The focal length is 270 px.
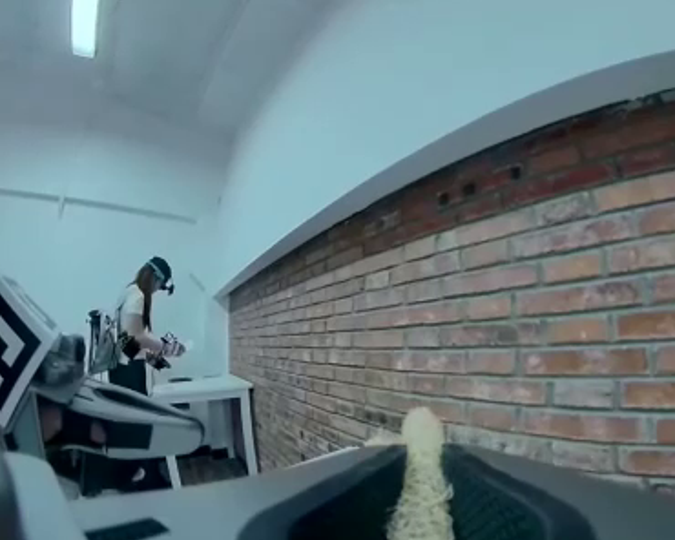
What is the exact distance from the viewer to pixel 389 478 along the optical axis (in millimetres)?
85

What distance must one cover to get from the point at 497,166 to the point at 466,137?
10.9 cm

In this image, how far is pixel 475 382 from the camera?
0.495m

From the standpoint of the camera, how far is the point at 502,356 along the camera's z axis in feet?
1.493

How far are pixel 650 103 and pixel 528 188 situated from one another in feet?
1.004

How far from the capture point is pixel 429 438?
0.099m

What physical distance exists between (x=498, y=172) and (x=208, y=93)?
274.0 centimetres

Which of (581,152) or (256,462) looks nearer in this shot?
(581,152)

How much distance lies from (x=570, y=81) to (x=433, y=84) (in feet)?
1.051

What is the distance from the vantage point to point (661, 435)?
0.181 meters

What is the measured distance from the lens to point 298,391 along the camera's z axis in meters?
1.169

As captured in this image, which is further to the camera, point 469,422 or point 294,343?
point 294,343

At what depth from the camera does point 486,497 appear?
0.194 feet

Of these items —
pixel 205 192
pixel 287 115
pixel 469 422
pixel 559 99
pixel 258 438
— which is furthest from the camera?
pixel 205 192

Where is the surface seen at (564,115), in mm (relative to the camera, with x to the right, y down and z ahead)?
(393, -312, 374)

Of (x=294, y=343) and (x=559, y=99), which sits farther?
(x=294, y=343)

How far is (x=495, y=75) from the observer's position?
0.428m

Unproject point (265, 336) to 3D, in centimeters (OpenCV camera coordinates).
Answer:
(-41.8, 36.7, 158.5)

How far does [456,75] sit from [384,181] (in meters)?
0.306

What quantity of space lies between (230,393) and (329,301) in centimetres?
106.5

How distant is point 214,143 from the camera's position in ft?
9.343

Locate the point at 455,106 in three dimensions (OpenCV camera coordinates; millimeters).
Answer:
(218, -345, 500)

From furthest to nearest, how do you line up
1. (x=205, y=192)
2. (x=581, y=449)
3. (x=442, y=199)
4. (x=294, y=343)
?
1. (x=205, y=192)
2. (x=294, y=343)
3. (x=442, y=199)
4. (x=581, y=449)
